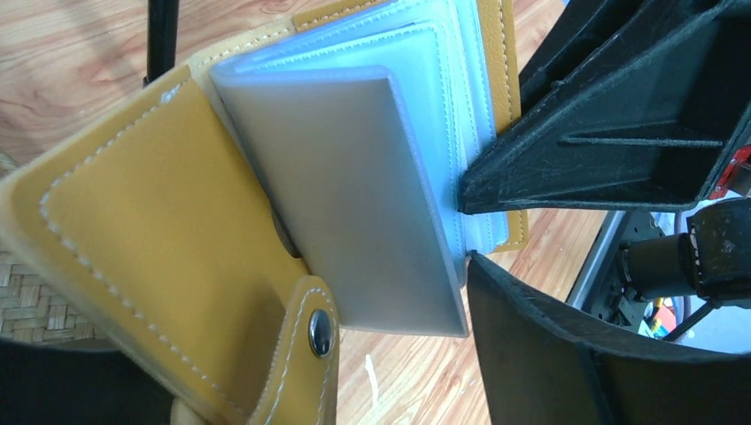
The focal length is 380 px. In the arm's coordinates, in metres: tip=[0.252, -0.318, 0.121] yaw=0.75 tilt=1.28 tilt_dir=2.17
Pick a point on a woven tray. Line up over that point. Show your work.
Woven tray: at (40, 320)
Spot straight below the gripper: (300, 297)
Gap right in the image ~ -0.125 m
Gap up in the image ~ -0.021 m
Image right, in the arm's axes = (cos(yaw), sin(yaw)) = (cos(0.75), sin(0.75)) = (0.732, 0.682)
Image up, in the arm's axes = (-sin(yaw), cos(yaw)) = (-0.682, 0.732)
Move = gap right * image right + gap up * image up = -0.125 * (0.732, 0.682) + (-0.021) * (-0.682, 0.732) = (-0.077, -0.101) m
Goal = tip + move = (0.252, -0.318) + (-0.077, -0.101) = (0.175, -0.419) m
Distance to move = sqrt((-0.077)**2 + (-0.101)**2) = 0.127 m
Lined up before the move (within 0.02 m)? 0.127 >= 0.02, so no
